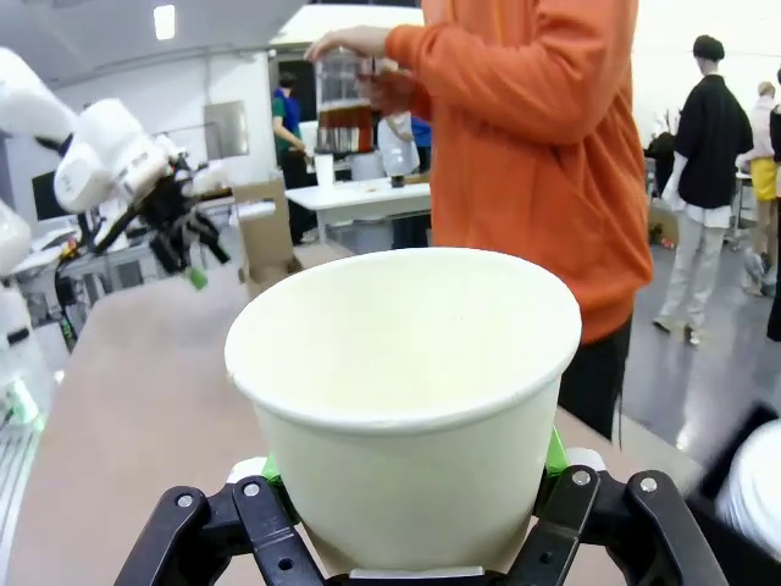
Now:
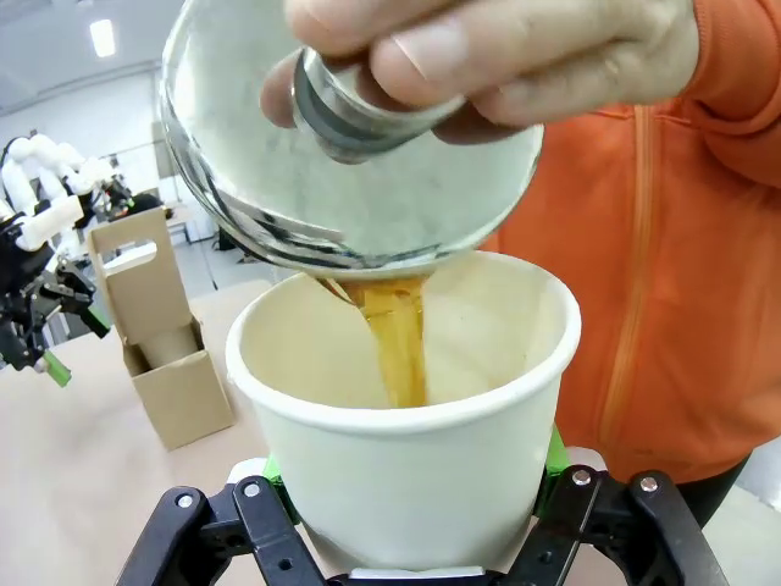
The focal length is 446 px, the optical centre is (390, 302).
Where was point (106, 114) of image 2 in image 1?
[161, 94]
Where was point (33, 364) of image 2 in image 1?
[182, 272]
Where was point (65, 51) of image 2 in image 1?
[127, 32]
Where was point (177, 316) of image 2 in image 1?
[283, 254]
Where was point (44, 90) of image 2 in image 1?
[101, 67]
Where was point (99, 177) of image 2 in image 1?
[167, 153]
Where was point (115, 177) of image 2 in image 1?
[181, 155]
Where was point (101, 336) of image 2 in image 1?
[223, 263]
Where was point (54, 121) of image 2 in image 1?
[110, 97]
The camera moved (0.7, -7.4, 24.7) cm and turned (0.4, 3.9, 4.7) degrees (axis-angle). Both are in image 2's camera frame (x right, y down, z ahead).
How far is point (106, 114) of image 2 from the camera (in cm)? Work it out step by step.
In image 1: (161, 94)
Lens distortion: too large to triangulate
Depth ≈ 453.7 cm
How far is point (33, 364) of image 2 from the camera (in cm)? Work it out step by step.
In image 1: (182, 272)
Lens distortion: too large to triangulate
Depth ≈ 33.3 cm
